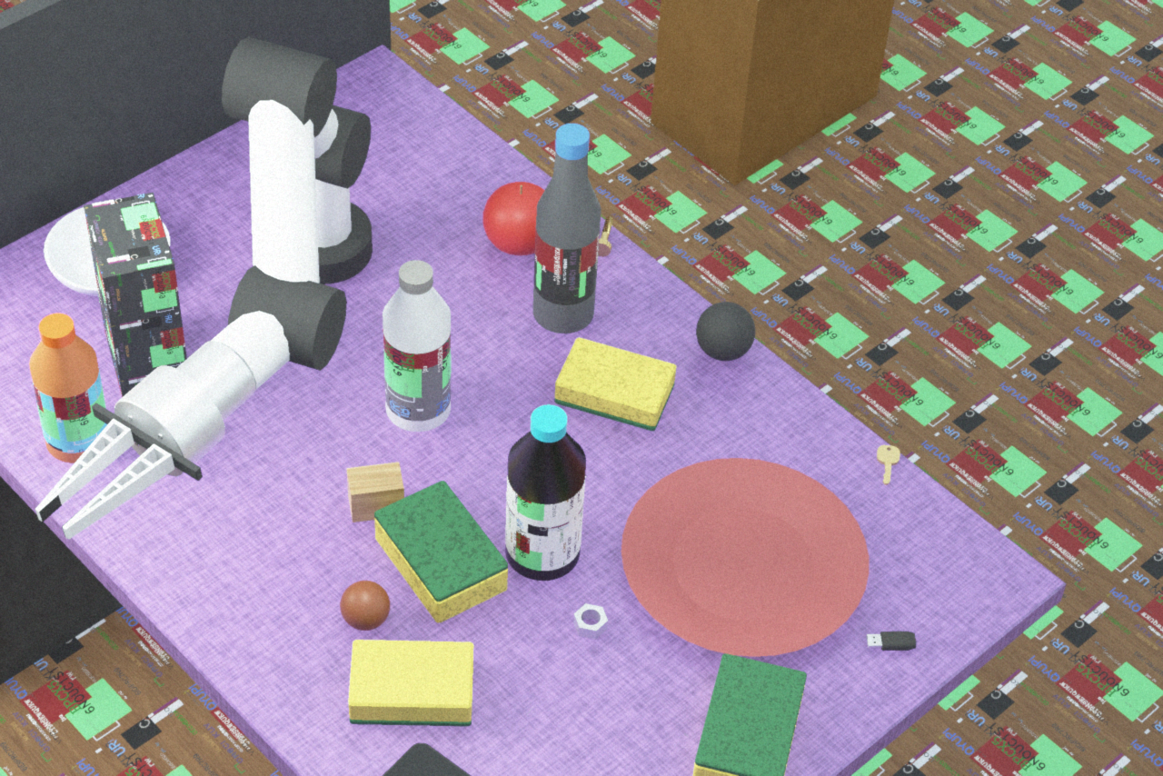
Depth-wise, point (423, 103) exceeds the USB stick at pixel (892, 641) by 1.5 feet.
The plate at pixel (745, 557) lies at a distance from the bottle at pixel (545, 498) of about 0.7 feet.
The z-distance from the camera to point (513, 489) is 6.3 feet.
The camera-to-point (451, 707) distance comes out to 6.1 feet.
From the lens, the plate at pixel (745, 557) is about 6.6 feet away.
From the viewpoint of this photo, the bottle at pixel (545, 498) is 6.3 feet away.
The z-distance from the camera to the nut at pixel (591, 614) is 6.5 feet.
